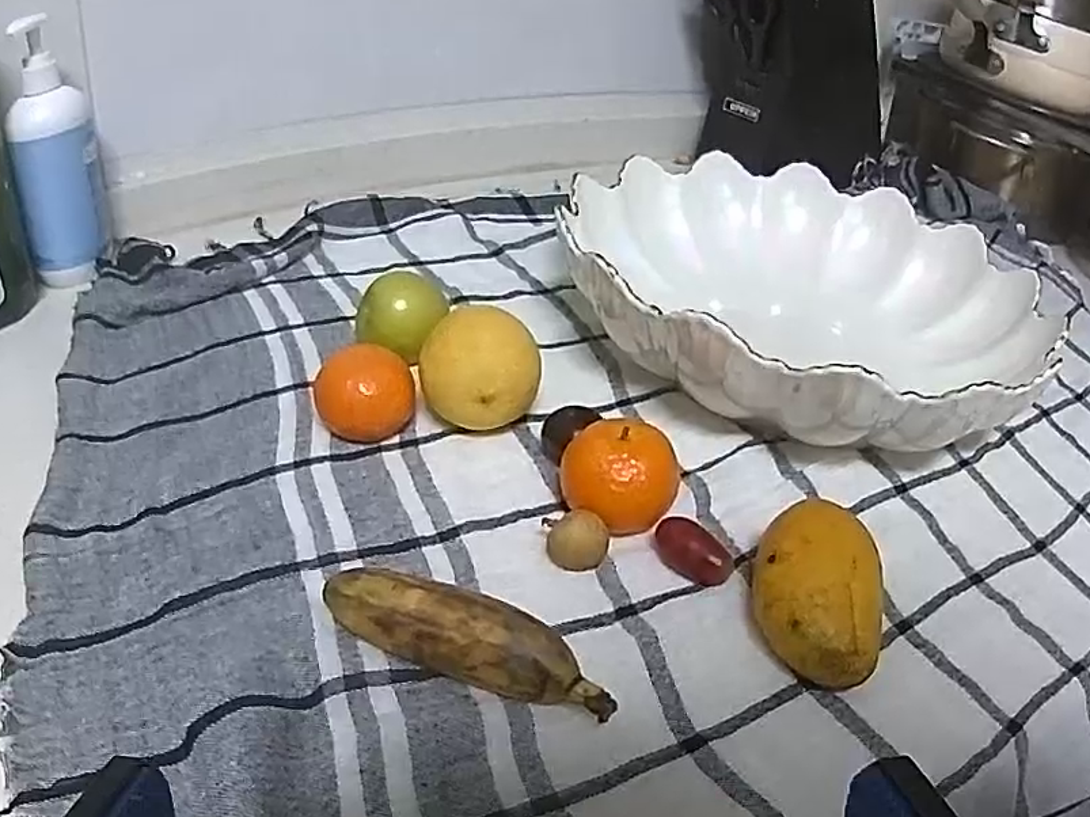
Input: Does the orange @ (622, 466) surpass 6.8 centimetres in width? Write 1 for yes and 0 for no.
Output: 0
Input: Determine whether the green apple or the dark fruit @ (690, 551) is closer to the camera. Tell me briefly.
Output: Should be the dark fruit.
